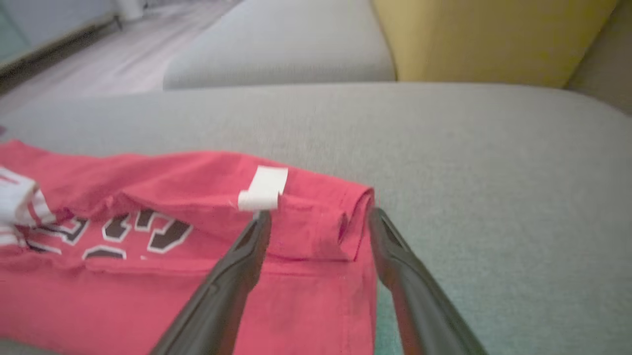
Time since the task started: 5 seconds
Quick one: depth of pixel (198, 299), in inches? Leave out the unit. 2.6
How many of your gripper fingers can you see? Two fingers
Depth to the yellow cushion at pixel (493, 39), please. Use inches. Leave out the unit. 15.7
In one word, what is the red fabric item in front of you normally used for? Wearing
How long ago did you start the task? I started the task 5 seconds ago.
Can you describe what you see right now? My two gripper fingers are over a partly folded red garment with a white label and dark lettering, lying on a grey padded surface with a yellow block behind it.
